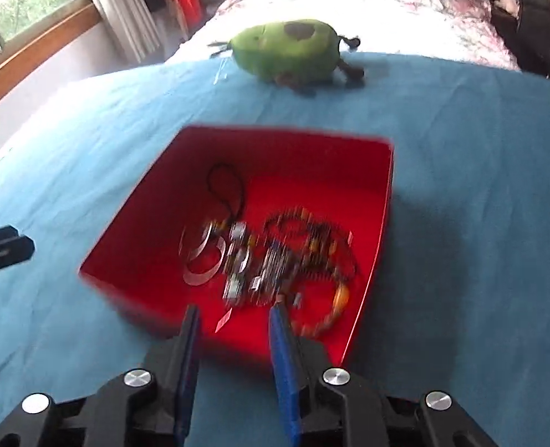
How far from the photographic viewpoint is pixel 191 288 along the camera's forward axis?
331mm

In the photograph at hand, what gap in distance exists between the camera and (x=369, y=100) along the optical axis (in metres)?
0.478

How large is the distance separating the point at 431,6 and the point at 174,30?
68.71 inches

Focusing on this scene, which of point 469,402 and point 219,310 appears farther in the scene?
point 219,310

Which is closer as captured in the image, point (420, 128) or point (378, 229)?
point (378, 229)

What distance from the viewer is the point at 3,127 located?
1170mm

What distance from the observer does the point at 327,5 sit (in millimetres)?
1672

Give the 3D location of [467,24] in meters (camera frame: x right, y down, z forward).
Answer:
(1.084, -1.062, 1.401)

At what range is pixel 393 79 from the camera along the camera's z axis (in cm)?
50.7

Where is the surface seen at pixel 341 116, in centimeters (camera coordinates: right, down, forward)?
(9.7, -15.2, 46.3)

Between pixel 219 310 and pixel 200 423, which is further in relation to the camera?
pixel 219 310

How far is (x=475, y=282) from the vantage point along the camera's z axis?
11.04 inches

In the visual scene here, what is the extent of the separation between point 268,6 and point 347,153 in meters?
1.930

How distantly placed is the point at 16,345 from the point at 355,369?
1.263 ft

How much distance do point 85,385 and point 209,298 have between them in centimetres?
15.9

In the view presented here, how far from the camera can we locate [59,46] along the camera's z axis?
4.530 ft

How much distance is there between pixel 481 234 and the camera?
0.309m
